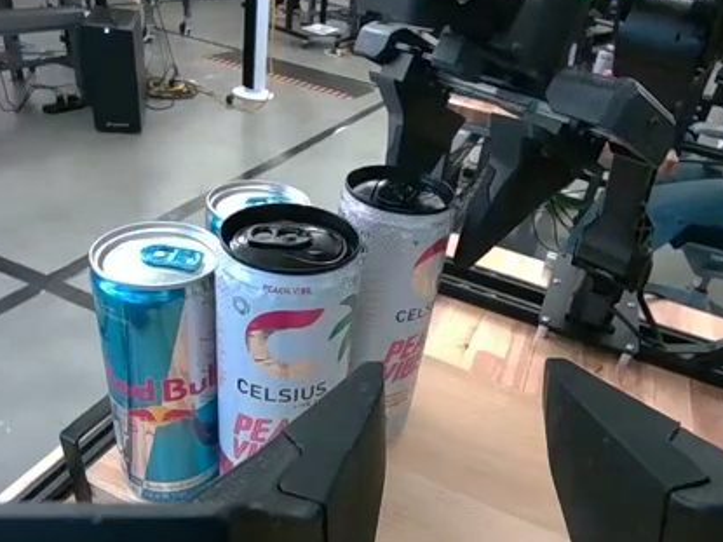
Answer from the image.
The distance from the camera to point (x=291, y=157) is 3.53 m.
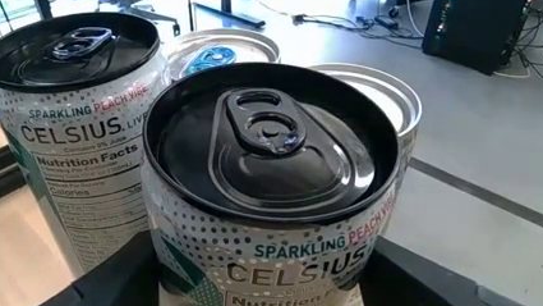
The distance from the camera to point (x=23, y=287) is 0.38 m.
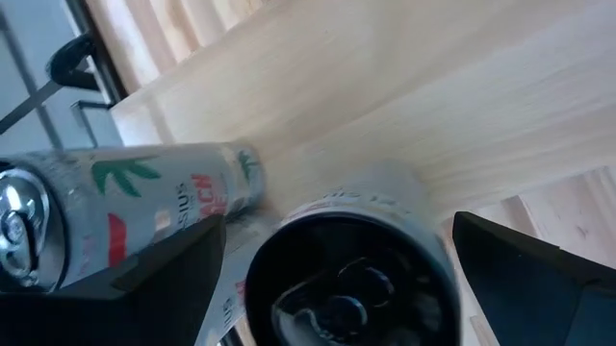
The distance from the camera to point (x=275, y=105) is 0.24 m.
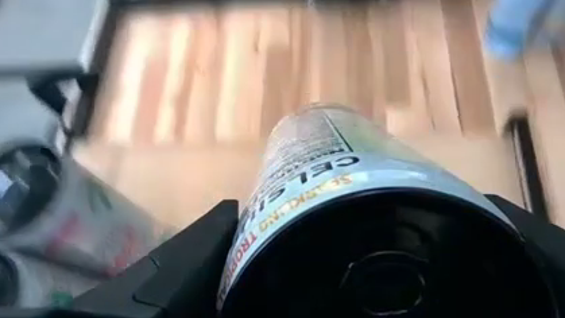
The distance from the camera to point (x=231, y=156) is 0.40 m.
